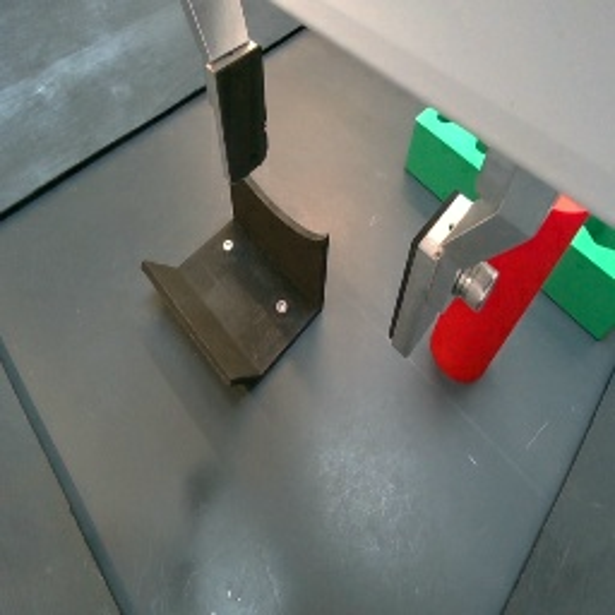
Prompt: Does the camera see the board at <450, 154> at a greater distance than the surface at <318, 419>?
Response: Yes.

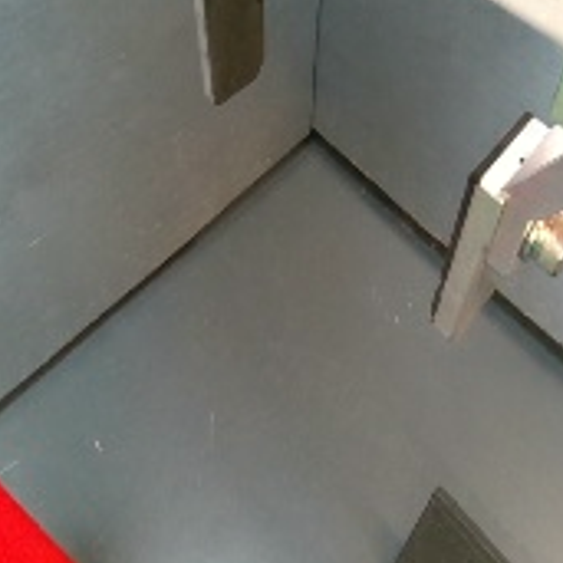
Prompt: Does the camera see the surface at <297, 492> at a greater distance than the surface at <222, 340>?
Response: No.

